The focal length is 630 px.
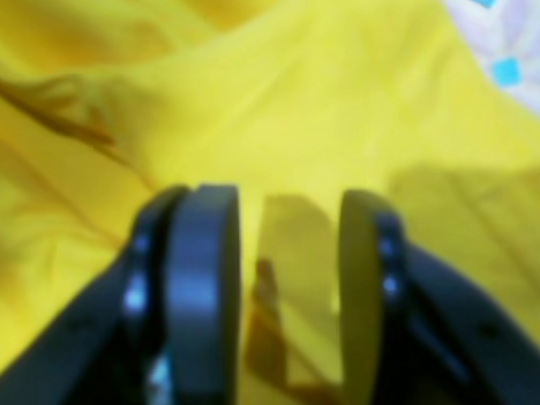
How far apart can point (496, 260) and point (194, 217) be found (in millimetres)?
103

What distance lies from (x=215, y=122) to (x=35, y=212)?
61mm

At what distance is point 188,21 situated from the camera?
7.29 inches

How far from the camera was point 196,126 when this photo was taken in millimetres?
166

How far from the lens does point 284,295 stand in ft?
0.53

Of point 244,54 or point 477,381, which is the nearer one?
point 477,381

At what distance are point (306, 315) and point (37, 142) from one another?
0.305ft

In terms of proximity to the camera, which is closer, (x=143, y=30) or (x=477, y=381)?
(x=477, y=381)

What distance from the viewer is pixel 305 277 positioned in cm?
16.3

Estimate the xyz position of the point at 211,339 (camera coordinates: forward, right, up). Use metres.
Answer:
(0.086, -0.008, -0.019)

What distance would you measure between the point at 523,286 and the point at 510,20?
79 millimetres

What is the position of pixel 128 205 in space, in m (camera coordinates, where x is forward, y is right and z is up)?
(0.184, -0.041, -0.001)

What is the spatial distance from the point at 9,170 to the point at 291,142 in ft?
0.27

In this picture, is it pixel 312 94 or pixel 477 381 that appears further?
pixel 312 94

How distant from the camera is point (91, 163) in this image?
0.19m

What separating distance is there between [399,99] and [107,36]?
0.266 feet

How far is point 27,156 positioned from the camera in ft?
0.61

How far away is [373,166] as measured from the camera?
16.8cm

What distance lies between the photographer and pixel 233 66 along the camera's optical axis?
0.542 ft

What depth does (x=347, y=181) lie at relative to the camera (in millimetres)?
168

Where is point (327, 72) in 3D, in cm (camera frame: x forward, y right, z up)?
(16.5, 1.5, 3.3)
